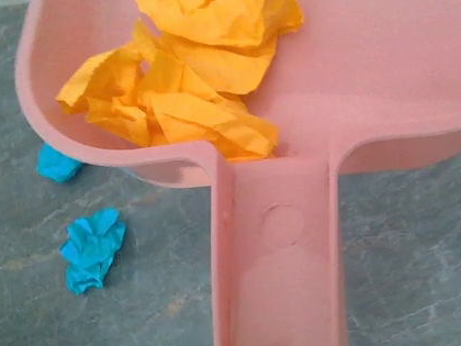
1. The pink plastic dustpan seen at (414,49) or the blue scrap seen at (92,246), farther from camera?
blue scrap
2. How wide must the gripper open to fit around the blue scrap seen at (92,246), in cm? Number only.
3.9
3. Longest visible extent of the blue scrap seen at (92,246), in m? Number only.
0.074
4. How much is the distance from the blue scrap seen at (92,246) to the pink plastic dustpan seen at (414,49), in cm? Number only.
30.4
